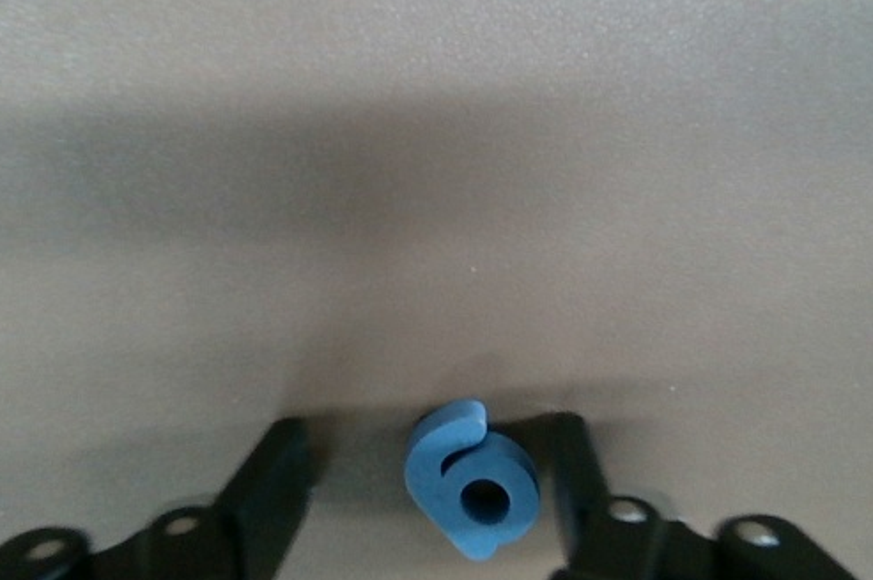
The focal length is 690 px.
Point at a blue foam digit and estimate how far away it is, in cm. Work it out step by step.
Pixel: (471, 478)
Opposite edges: (420, 423), (523, 535)
Apparent size = √((523 - 420)² + (535 - 423)²) = 152 px
Physical size ≈ 3.2 cm
Depth = focal length × physical size / apparent size = 690 × 3.2 / 152 = 14.5 cm
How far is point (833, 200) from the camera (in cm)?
14.1
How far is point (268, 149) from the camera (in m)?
0.137
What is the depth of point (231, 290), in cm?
14.3
